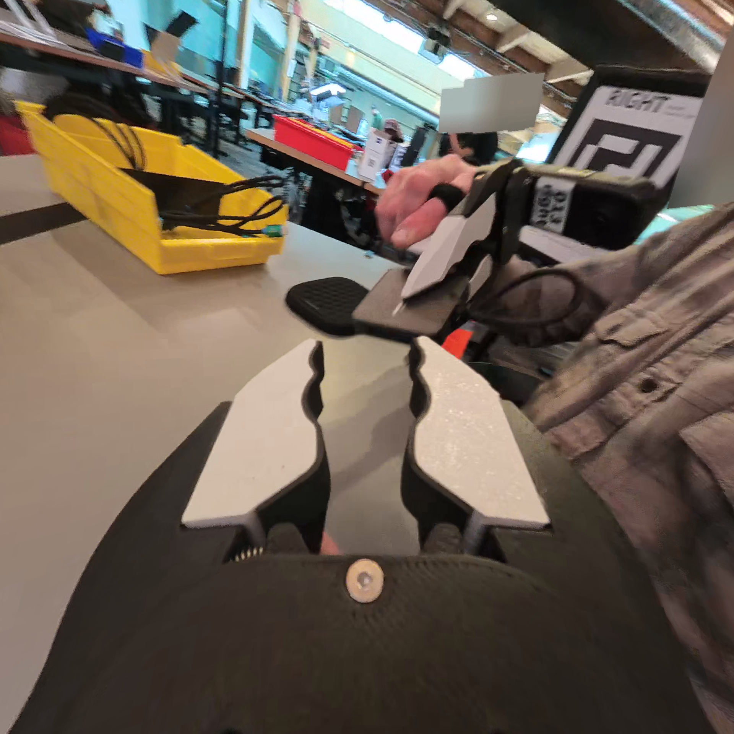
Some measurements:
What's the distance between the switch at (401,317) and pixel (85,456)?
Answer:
roughly 9.3 inches
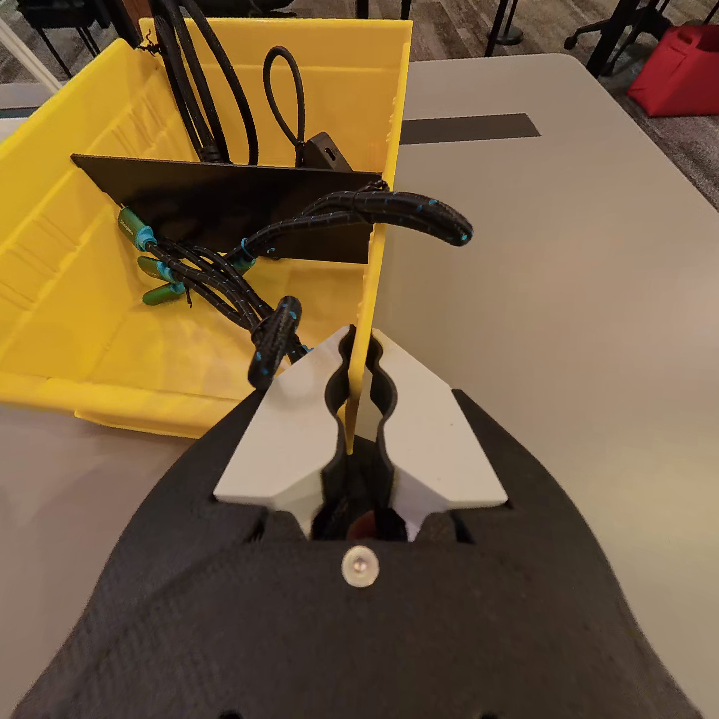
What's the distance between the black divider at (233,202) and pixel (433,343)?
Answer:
roughly 6.7 inches
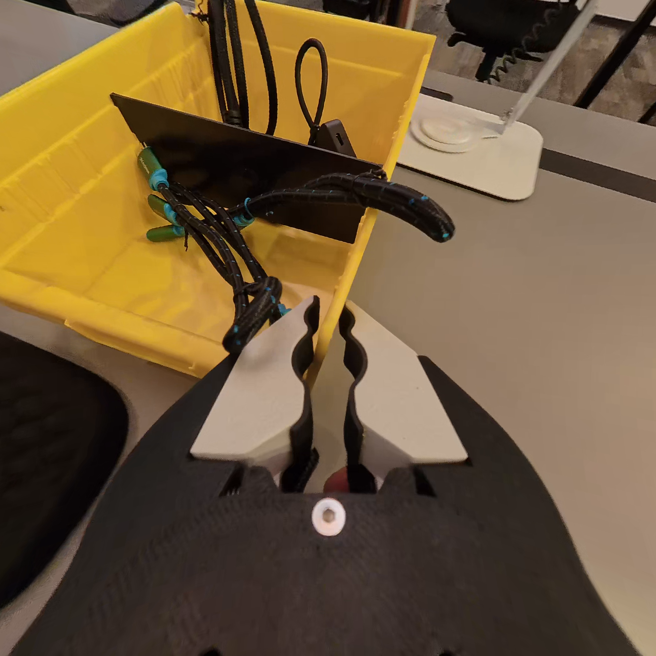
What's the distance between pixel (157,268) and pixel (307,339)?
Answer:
roughly 7.5 inches
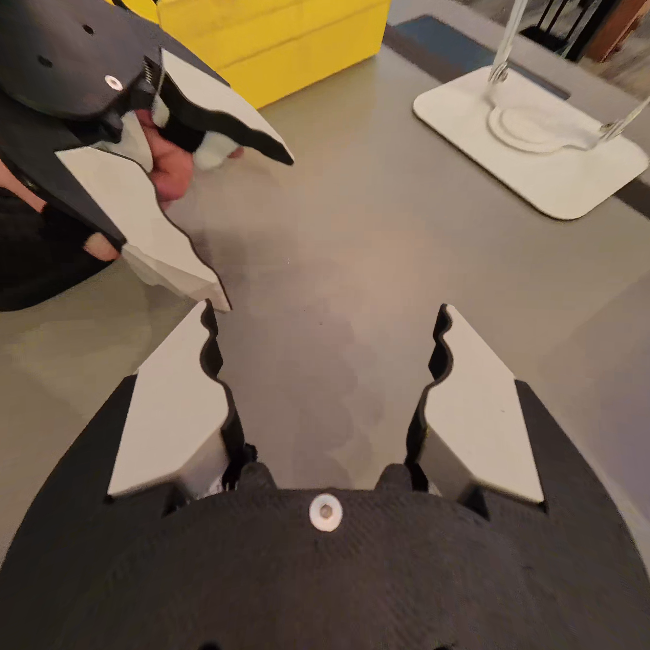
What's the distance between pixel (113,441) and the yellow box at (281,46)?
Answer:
roughly 14.8 inches
